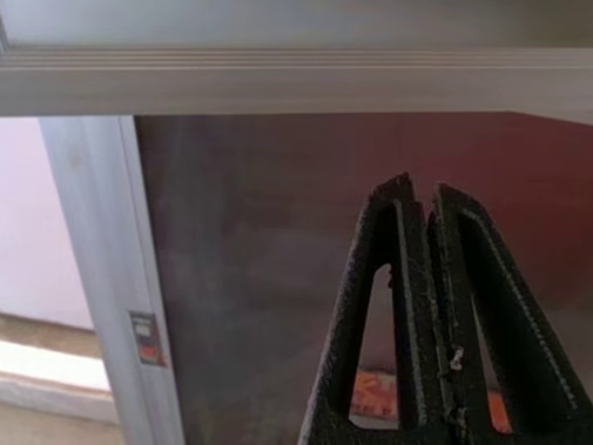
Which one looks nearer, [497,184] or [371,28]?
[371,28]

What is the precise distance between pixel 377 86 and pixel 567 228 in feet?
0.78

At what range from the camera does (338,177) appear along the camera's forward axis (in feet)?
1.64

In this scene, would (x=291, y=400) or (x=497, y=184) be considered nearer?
(x=497, y=184)

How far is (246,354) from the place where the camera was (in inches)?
26.87

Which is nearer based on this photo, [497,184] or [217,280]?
[497,184]

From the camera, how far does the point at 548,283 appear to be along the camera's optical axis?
52.3cm

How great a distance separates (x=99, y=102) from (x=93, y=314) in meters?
0.42

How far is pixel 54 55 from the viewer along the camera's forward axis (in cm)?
29.2

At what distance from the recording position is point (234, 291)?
2.028ft

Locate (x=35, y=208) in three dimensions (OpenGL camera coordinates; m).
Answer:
(-0.307, 0.018, -0.933)

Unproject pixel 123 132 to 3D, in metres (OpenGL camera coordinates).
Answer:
(-0.114, 0.061, -0.519)

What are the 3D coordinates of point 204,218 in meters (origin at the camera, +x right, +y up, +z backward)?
(-0.065, 0.003, -0.563)

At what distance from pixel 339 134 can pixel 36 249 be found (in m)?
0.63

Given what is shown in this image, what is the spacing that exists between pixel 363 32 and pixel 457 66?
0.04m

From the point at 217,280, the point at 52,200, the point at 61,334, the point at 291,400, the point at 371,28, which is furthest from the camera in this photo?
the point at 61,334

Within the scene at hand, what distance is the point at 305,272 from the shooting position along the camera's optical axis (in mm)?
578

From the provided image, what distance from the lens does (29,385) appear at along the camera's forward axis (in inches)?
47.02

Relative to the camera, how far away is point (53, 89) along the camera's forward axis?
0.30m

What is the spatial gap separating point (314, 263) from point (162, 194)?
0.395 feet

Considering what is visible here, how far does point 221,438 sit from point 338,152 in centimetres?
44.1

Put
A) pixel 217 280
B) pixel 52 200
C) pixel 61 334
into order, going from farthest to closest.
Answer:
pixel 61 334 > pixel 52 200 > pixel 217 280

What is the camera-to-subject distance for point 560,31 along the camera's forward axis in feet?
0.95
